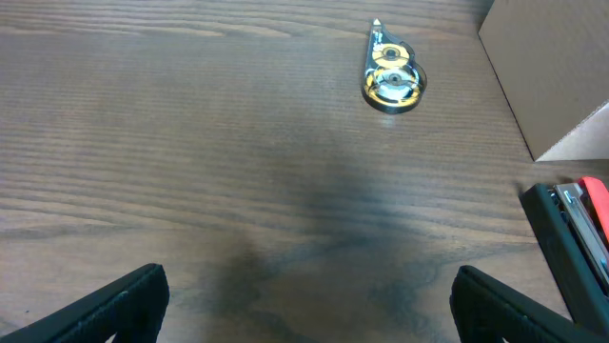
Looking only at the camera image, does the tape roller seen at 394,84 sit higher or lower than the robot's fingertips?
higher
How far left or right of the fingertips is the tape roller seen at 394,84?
right by 64 mm
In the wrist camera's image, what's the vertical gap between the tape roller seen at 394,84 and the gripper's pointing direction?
up by 30 mm
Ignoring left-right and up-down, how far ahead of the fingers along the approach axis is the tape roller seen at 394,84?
roughly 162 mm
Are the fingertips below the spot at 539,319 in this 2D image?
no
